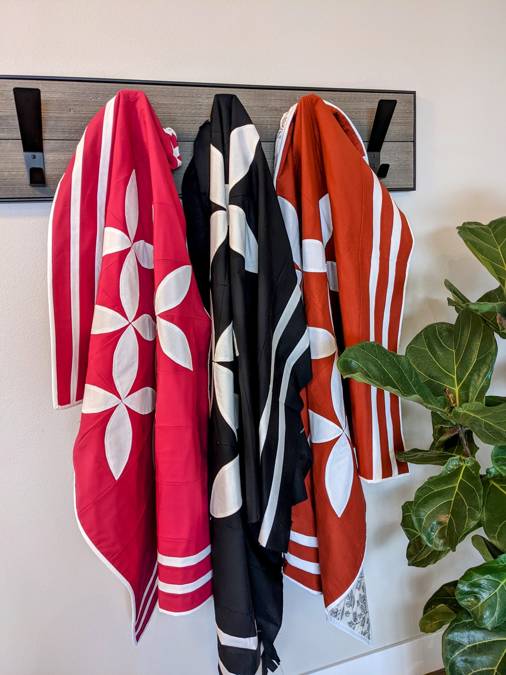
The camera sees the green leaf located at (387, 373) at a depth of 81.4 centimetres.
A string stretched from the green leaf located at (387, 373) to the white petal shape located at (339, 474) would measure 20.0 centimetres.
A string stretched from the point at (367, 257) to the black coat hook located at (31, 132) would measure 59.5 centimetres.
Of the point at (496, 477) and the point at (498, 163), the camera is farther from the point at (498, 163).
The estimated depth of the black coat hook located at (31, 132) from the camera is 82.5 centimetres.
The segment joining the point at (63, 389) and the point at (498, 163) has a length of 100.3 centimetres.
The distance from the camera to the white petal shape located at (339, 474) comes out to 87.2 centimetres.
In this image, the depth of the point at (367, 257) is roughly 87.3 centimetres.
